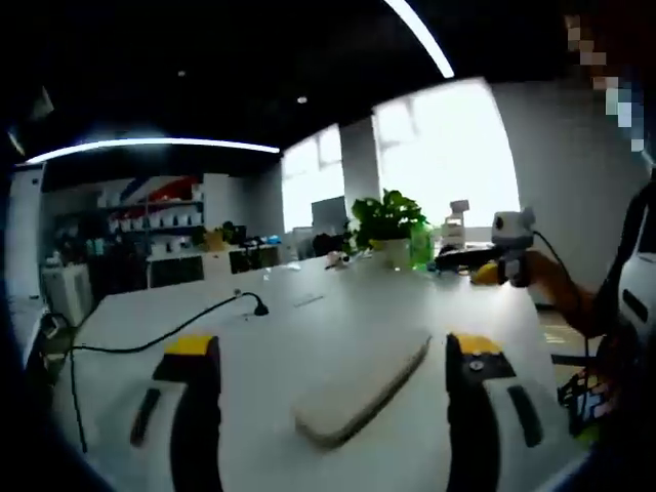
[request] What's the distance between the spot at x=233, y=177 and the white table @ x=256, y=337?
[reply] 5.28 m
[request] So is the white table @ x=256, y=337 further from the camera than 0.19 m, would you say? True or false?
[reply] True
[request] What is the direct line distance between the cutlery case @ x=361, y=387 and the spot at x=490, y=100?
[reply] 2.92 m
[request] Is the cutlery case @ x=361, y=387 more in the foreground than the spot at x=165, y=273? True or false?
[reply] True
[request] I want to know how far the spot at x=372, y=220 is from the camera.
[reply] 1.00 m
